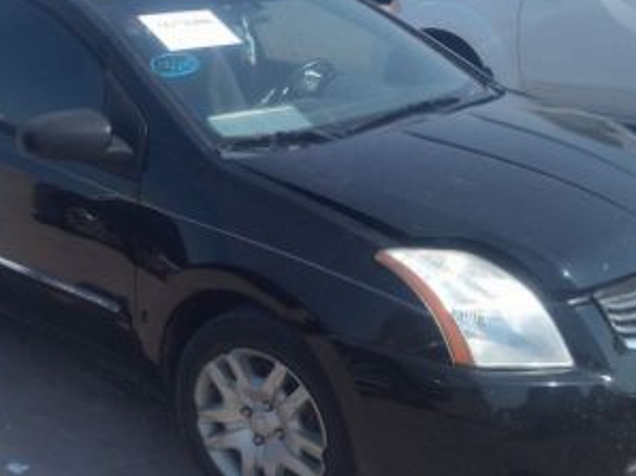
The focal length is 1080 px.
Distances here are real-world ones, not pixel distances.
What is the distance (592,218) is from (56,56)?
2041 mm

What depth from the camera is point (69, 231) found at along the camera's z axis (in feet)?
12.6

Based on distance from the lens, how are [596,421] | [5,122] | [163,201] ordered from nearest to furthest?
[596,421] → [163,201] → [5,122]

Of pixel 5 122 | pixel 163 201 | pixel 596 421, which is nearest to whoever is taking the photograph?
pixel 596 421

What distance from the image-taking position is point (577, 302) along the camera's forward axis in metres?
2.99

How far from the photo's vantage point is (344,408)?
3081 mm

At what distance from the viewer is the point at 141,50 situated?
379 centimetres

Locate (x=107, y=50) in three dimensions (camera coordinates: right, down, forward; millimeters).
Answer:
(-747, -668, 3798)

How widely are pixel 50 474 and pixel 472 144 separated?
1867 millimetres

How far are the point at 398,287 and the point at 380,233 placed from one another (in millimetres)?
192

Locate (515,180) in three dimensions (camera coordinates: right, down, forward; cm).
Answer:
(62, -18, 344)

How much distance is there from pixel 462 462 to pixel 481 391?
0.68ft

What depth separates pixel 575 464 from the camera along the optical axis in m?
2.94

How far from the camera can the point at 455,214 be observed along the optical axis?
3.19 m

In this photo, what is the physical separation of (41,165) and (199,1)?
2.94 feet

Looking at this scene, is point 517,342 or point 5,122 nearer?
point 517,342

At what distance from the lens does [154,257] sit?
354 cm

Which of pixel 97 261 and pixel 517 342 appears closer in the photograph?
pixel 517 342

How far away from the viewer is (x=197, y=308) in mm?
3471

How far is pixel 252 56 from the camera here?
4070 millimetres

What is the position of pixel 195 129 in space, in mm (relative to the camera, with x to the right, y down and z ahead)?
(-411, -364, 3588)

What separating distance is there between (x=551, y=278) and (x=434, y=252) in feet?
1.08
